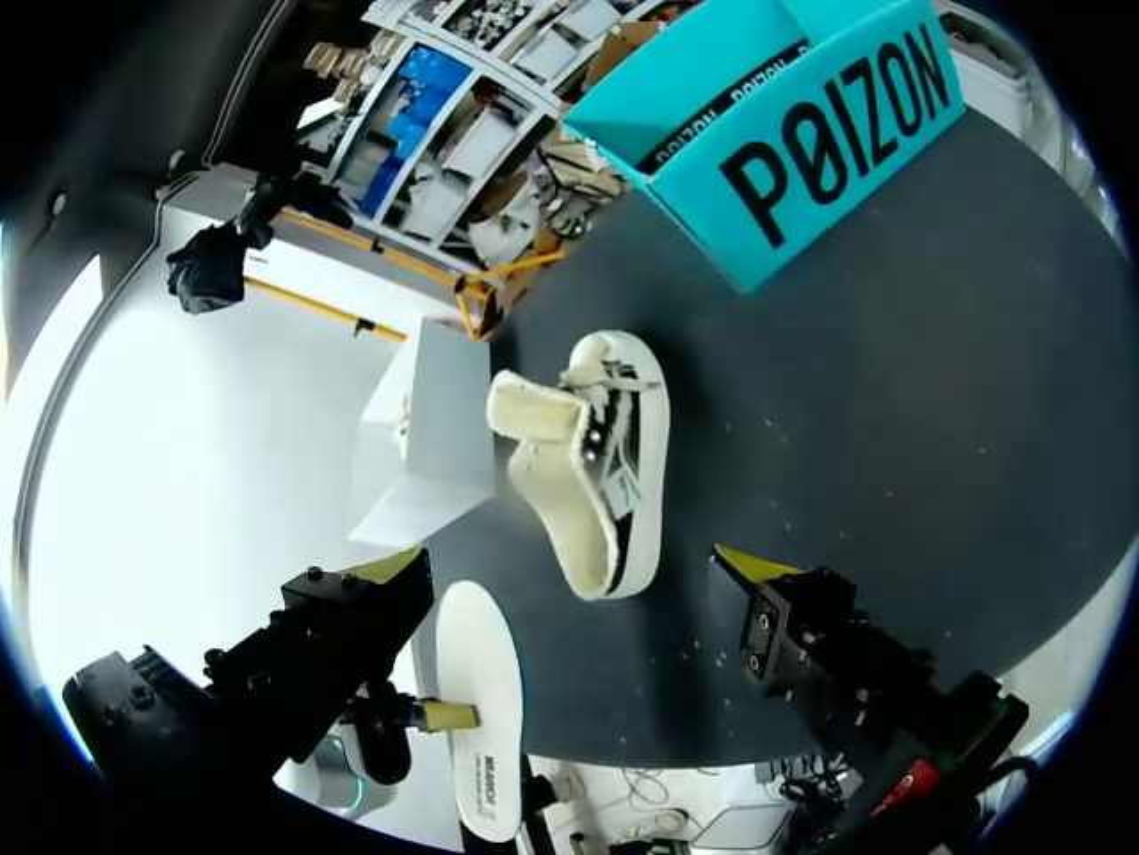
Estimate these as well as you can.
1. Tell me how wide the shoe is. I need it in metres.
0.138
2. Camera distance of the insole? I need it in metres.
0.216
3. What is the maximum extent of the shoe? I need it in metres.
0.203
